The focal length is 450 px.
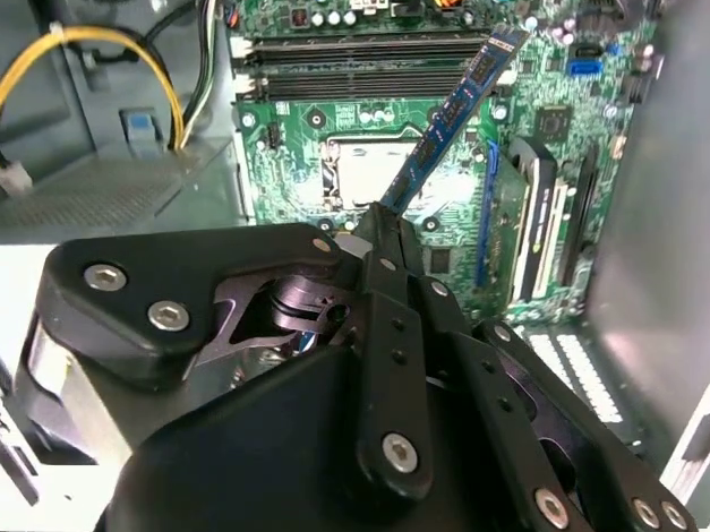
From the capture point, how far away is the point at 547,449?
103mm

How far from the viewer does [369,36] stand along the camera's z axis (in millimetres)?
248

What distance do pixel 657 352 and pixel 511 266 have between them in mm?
99

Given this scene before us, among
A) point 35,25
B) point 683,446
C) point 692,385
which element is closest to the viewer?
point 683,446

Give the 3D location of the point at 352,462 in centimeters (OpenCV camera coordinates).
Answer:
(0.0, 2.7, 6.3)

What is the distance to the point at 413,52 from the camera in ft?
0.840

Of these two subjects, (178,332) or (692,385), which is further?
(692,385)

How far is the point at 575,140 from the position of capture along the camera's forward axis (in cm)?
28.1

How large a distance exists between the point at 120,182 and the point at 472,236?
0.226 meters

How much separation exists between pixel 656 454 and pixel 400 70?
26.4cm

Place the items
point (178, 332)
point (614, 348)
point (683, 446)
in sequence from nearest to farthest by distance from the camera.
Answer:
point (178, 332)
point (683, 446)
point (614, 348)

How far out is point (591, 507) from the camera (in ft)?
0.286

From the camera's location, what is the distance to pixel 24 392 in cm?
8.5

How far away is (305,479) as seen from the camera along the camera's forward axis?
2.45 inches

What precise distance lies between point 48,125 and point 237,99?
0.370 ft

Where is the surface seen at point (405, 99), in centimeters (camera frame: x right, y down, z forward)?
(3.1, -10.2, 27.4)

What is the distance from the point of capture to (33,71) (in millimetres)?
250

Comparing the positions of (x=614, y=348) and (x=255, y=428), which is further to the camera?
(x=614, y=348)

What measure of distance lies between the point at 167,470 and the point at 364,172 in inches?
10.07

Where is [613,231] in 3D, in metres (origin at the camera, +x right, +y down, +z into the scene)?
(0.175, -0.023, 0.304)

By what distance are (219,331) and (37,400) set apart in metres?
0.035

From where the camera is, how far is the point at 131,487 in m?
0.052

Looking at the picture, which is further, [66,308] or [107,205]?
[107,205]
